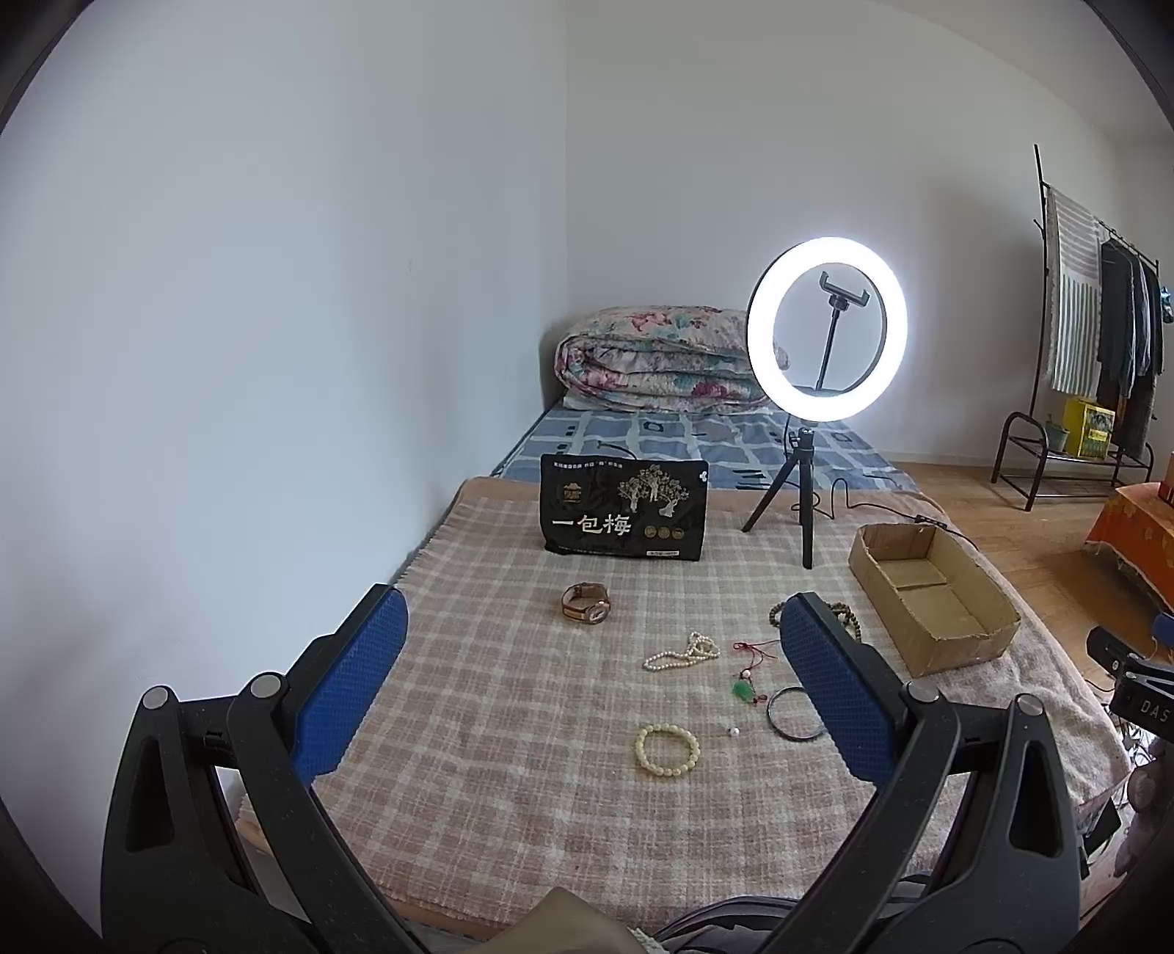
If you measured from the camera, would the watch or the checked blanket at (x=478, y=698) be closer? The checked blanket.
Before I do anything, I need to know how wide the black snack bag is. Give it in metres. 0.145 m.
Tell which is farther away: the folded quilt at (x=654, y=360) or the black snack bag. The folded quilt.
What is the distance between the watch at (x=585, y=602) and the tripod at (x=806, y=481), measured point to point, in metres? 0.367 m.
